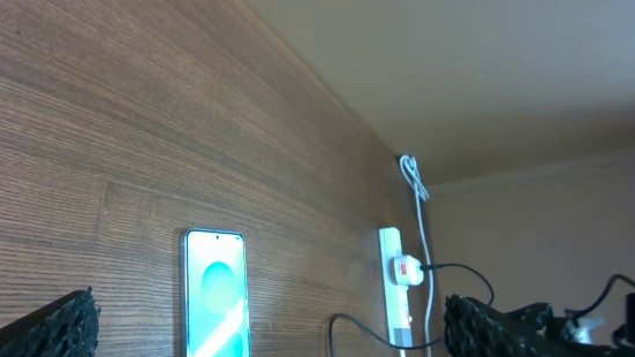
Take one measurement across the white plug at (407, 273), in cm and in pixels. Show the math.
Physical span ≈ 4.8 cm
Endpoints: (407, 256), (407, 285)
Apparent span = 285 − 256 = 29 px
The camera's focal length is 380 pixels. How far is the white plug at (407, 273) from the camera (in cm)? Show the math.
Depth = focal length × physical span ÷ apparent span = 380 × 4.8 ÷ 29 = 62.9 cm
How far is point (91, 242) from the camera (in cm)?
23.6
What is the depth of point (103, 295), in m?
0.234
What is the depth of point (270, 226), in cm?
40.2
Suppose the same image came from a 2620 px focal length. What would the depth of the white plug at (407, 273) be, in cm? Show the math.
Depth = focal length × physical span ÷ apparent span = 2620 × 4.8 ÷ 29 = 433.7 cm
